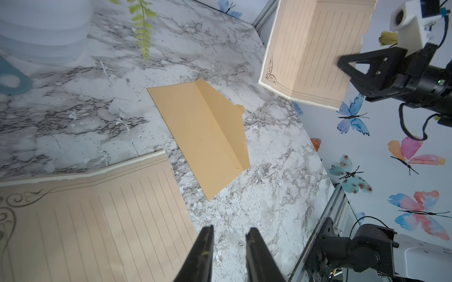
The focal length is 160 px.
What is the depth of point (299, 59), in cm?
28.2
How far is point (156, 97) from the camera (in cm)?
29.1
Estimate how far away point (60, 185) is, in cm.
18.2
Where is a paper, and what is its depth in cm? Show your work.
Pixel: (203, 119)
Endpoints: (187, 83), (237, 176)
Apparent size = sqrt((237 - 187)^2 + (176 - 83)^2) = 106 px
Physical size ≈ 22.0 cm
Depth = focal length * physical size / apparent size = 160 * 22.0 / 106 = 33.2 cm
